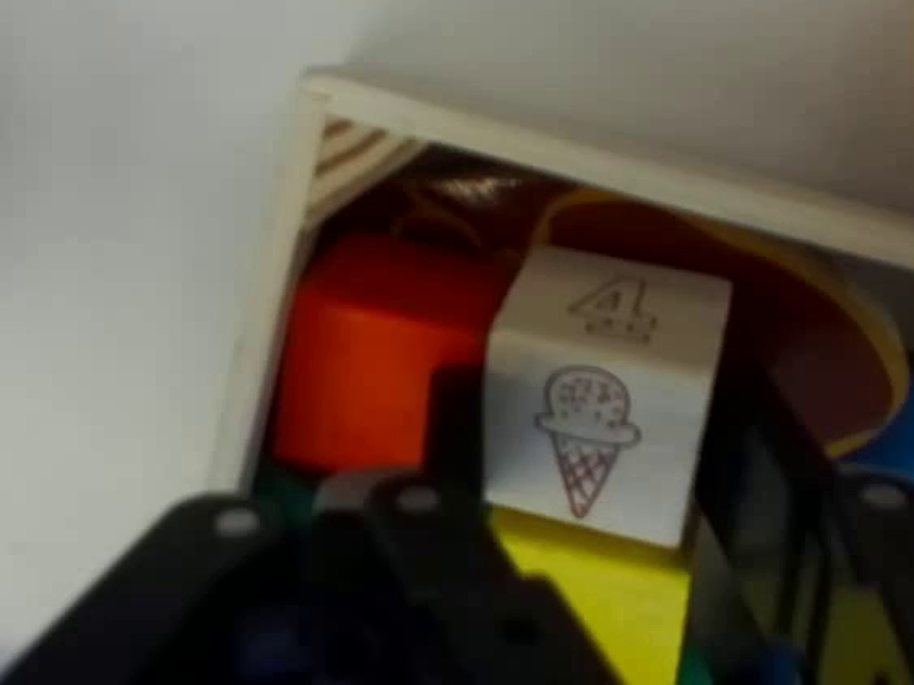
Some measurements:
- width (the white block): 1 inch
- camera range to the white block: 6 inches
